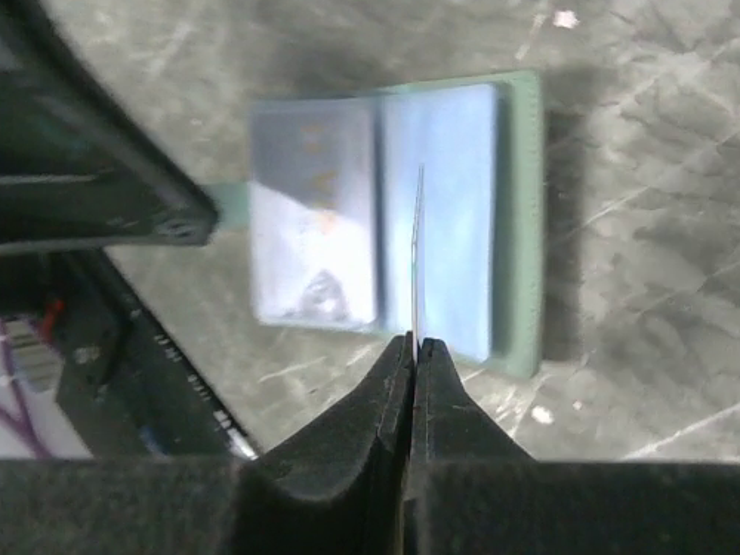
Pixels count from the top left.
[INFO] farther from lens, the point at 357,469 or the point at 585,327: point at 585,327
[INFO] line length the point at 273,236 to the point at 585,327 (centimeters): 13.7
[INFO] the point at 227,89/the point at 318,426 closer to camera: point at 318,426
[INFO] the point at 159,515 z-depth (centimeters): 3.3
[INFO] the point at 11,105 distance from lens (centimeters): 20.8
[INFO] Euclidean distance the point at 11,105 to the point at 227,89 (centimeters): 13.5
